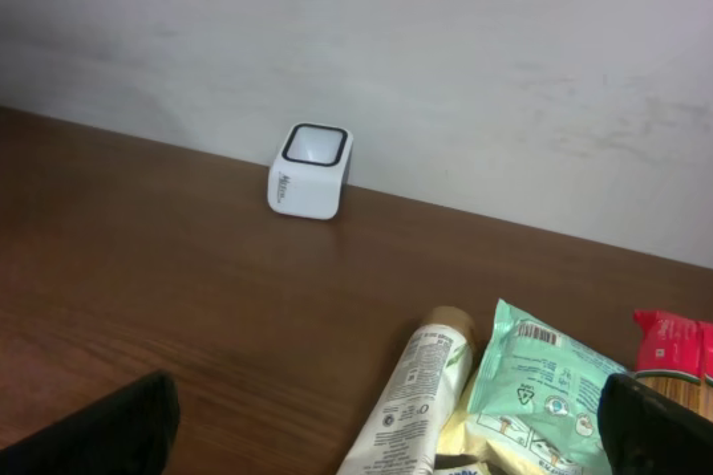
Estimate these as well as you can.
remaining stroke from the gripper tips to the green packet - 12 centimeters
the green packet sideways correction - 9 centimeters to the right
